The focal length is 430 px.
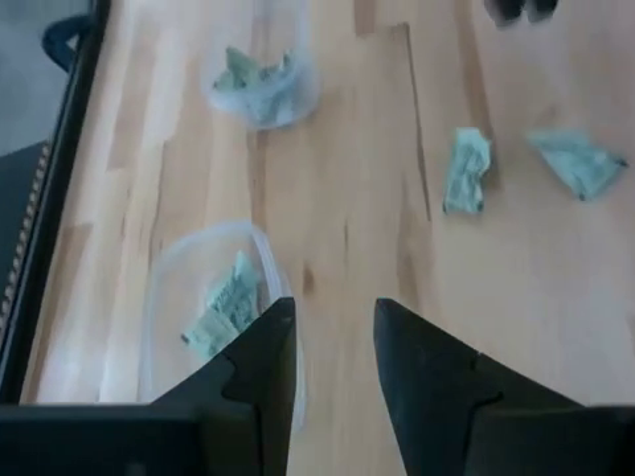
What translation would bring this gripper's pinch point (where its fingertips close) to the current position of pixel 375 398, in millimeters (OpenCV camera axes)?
(28, 73, 138)

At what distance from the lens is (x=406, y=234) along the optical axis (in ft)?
0.90

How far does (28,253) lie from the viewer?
0.39 meters

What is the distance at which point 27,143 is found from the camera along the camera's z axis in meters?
2.06

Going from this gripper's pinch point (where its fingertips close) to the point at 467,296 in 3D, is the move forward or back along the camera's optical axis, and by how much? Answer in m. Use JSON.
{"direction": "forward", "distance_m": 0.138}

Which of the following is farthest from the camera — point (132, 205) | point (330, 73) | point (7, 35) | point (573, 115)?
point (7, 35)

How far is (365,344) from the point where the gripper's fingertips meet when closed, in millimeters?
159

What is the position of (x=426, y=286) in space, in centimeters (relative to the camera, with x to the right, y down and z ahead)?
(6.5, 2.9, 25.8)

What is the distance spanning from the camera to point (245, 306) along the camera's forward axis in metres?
0.29

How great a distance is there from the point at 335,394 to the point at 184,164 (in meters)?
0.24

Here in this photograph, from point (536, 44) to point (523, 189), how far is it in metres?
0.10

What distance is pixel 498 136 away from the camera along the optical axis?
27.3cm

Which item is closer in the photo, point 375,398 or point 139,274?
point 375,398

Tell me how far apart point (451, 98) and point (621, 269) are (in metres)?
0.15

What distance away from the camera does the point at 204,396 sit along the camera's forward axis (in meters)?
0.06

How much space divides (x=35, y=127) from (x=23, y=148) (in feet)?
0.40

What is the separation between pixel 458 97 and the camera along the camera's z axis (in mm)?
293

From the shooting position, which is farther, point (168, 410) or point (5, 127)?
point (5, 127)

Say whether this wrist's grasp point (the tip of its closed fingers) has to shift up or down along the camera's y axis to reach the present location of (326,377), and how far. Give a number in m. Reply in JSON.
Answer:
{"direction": "down", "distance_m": 0.066}

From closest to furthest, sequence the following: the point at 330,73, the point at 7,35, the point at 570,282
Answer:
the point at 570,282, the point at 330,73, the point at 7,35

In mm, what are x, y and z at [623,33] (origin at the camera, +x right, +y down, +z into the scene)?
(183, -123, 265)

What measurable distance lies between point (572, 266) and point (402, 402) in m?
0.19

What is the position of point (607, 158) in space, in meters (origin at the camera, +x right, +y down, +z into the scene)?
(0.154, -0.042, 0.234)

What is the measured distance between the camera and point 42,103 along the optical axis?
2127 millimetres

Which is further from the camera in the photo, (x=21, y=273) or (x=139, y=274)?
(x=21, y=273)

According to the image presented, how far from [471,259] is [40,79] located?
266.5 cm

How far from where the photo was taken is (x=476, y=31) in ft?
1.00
